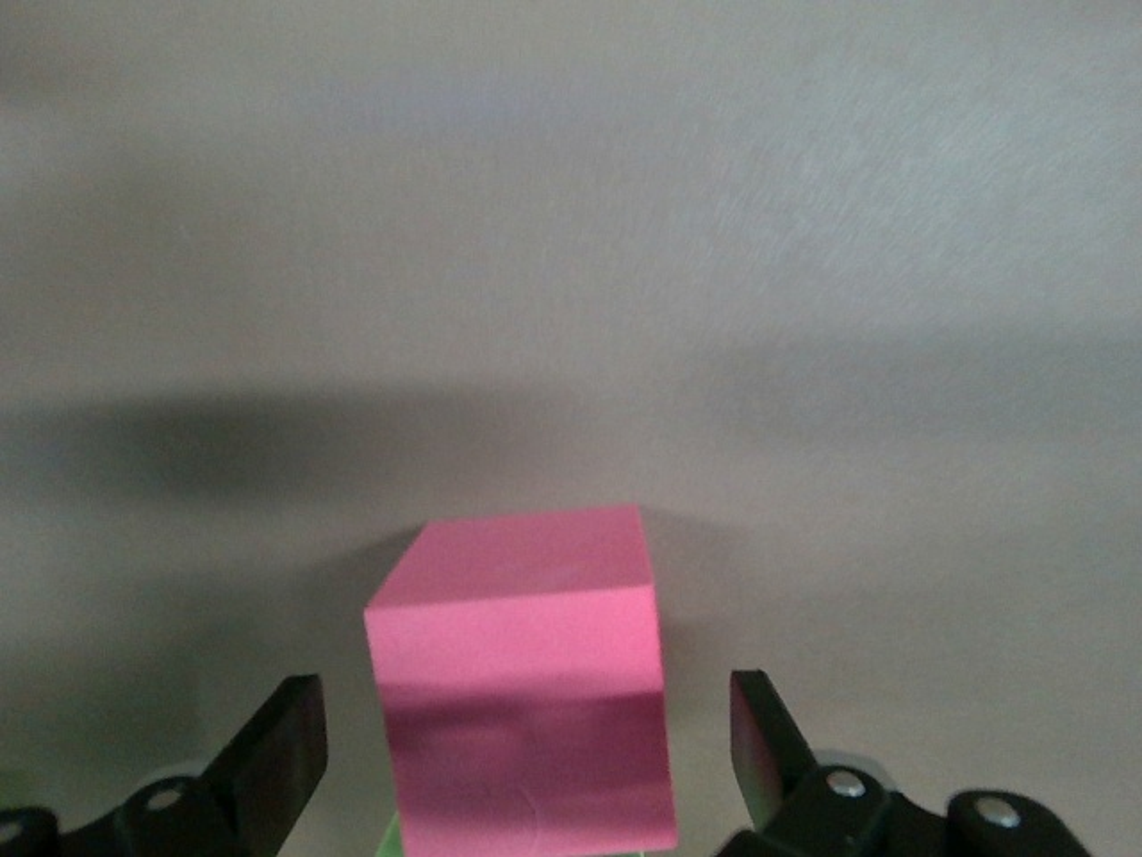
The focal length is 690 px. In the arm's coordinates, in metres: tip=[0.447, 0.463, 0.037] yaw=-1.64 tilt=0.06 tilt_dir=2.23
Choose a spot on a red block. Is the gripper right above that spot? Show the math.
Red block: pixel (520, 688)
Going straight down, the gripper lands at: (529, 682)
Gap right in the picture ~ 0.001 m
Gap up in the picture ~ 0.013 m
Picture right, in the arm's axes = (cos(yaw), sin(yaw)) = (cos(-1.64), sin(-1.64)) = (-0.069, -0.998)
Picture up, in the arm's axes = (-sin(yaw), cos(yaw)) = (0.998, -0.069)
Move = gap right * picture right + gap up * picture up = 0.001 * (-0.069, -0.998) + 0.013 * (0.998, -0.069) = (0.013, -0.002) m
Goal = tip + move = (0.447, 0.463) + (0.013, -0.002) = (0.460, 0.461) m
Distance to move = sqrt(0.013**2 + (-0.002)**2) = 0.013 m
Lined up (within 0.02 m)? 0.013 < 0.02, so yes
